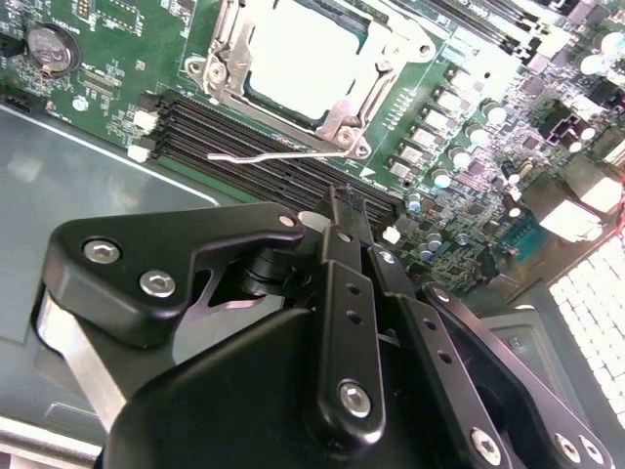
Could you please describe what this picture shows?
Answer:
A black robotic gripper with metal screws is positioned over a green circuit board that has a processor socket, dark memory slots and many small components.
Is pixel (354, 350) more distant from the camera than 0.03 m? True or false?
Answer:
true
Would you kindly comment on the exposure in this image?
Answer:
The image is brightly lit, with some areas overexposed to white, such as the middle of the processor socket.
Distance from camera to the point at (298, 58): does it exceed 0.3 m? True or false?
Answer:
false
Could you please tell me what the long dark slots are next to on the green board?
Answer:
They are next to the metal-framed processor socket.
